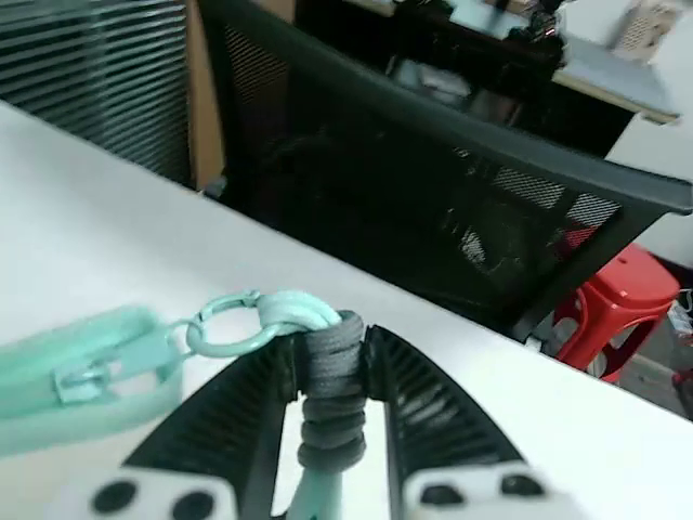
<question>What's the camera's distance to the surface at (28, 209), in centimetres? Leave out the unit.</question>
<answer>43.0</answer>
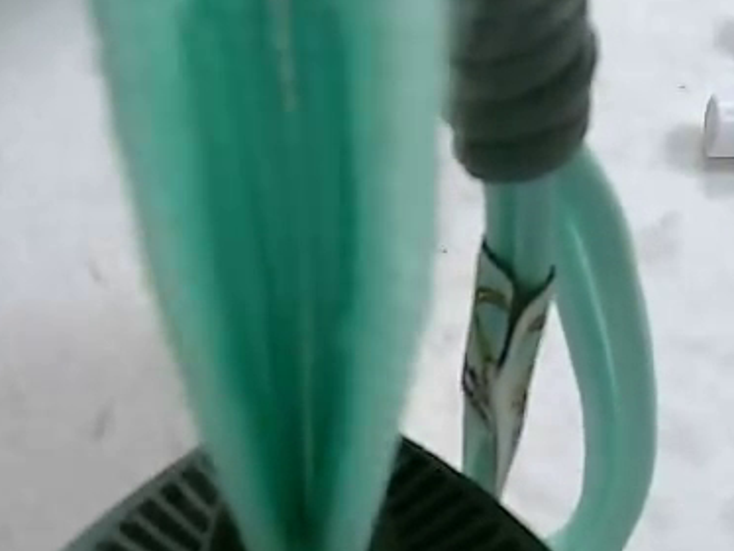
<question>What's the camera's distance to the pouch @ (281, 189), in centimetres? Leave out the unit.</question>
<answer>9.8</answer>
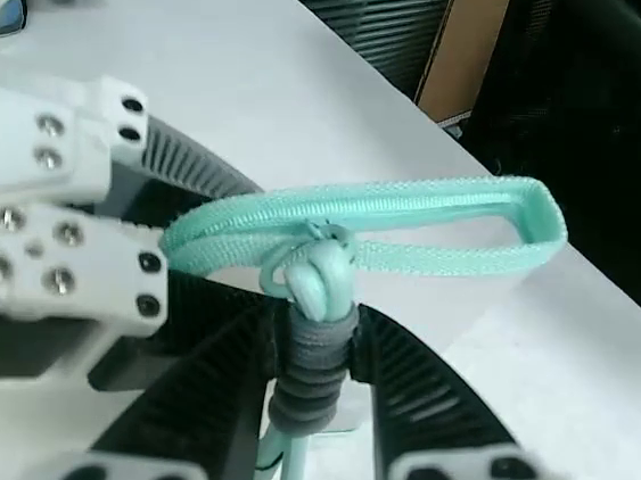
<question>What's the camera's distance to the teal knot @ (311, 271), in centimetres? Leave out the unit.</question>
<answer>12.0</answer>
